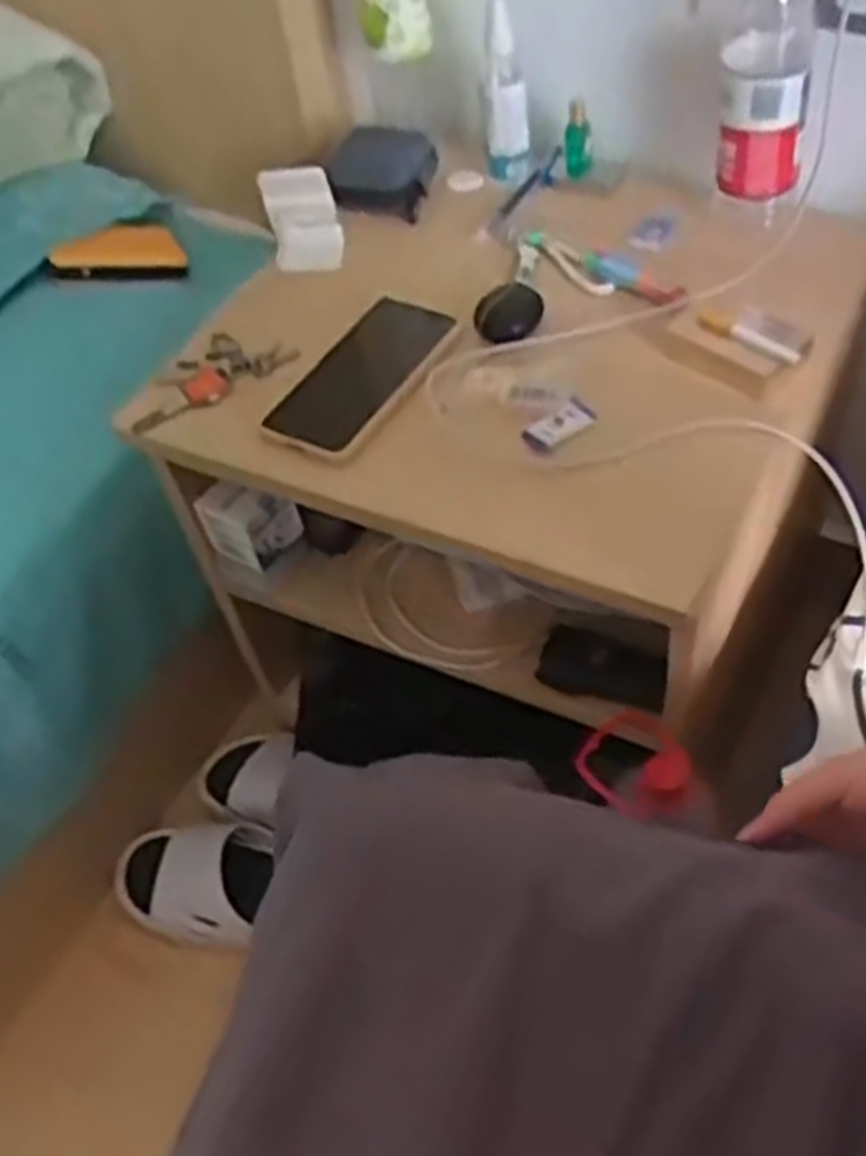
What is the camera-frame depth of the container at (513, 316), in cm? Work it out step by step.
Edges: (473, 312), (543, 312)
Physical span parallel to the image plane ~ 5.2 cm
Span in the image = 543 - 473 = 70 px
Focal length ~ 1090 px
Depth = focal length * physical span / span in the image = 1090 * 5.2 / 70 = 81.0 cm
